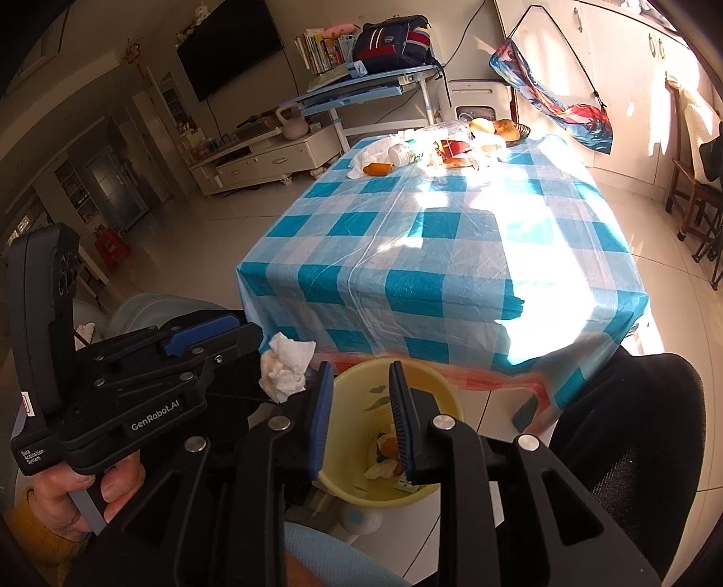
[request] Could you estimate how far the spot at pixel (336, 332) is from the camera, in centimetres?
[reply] Approximately 37.3 cm.
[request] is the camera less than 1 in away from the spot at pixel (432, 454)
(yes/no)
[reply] No.
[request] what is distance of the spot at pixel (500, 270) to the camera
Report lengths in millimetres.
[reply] Approximately 225 mm.
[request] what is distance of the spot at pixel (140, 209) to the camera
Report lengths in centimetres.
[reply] Approximately 357.6 cm.
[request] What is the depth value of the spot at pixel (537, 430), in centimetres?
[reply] Approximately 30.4 cm.
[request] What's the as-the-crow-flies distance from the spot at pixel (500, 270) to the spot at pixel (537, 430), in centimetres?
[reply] Approximately 25.5 cm.
